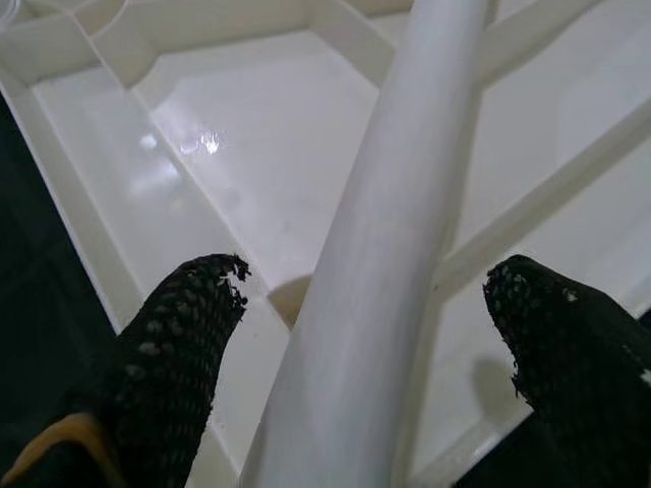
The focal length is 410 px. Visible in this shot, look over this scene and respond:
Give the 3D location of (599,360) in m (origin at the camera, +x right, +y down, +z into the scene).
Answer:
(0.042, 0.019, 0.064)

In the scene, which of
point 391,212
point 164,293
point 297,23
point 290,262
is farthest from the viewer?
point 297,23

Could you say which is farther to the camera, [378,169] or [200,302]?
[378,169]

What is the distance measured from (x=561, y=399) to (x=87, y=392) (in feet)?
0.25

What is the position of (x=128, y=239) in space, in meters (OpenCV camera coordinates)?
(-0.080, 0.000, 0.162)

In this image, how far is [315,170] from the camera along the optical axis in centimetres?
17.6

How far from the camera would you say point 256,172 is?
17.6 centimetres

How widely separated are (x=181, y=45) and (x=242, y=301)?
0.17 m

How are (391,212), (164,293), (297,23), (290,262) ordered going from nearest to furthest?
(164,293)
(391,212)
(290,262)
(297,23)

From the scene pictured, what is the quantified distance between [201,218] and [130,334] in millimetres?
103

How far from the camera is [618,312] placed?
6.9 cm

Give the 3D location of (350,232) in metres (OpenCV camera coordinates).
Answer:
(0.006, -0.002, 0.108)

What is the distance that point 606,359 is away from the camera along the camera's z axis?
2.46 inches

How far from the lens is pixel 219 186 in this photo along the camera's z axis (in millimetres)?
174

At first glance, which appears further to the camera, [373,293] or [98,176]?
[98,176]

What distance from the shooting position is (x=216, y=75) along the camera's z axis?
20.5 cm

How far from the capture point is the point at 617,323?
0.214 feet

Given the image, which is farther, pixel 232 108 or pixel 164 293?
pixel 232 108

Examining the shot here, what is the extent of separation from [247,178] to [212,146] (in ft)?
0.08

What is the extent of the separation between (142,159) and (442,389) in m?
0.16

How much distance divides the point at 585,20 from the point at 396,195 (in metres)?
0.18

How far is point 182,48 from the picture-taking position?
215mm

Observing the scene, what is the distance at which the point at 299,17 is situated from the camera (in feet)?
0.72
